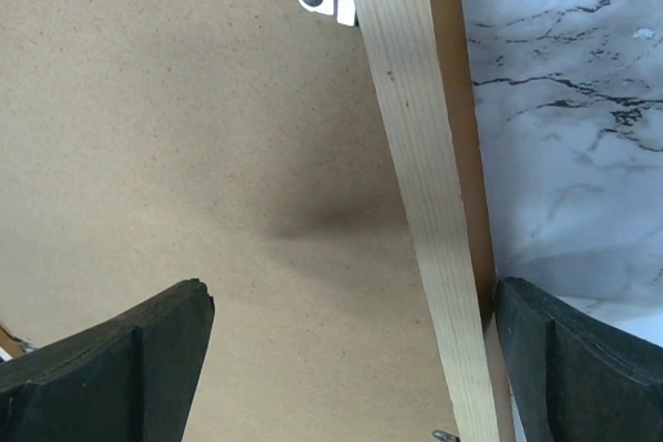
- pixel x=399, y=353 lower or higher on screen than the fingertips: lower
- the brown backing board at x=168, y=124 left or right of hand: left
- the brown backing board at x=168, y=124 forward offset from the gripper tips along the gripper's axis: 44mm
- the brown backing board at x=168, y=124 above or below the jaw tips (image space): above
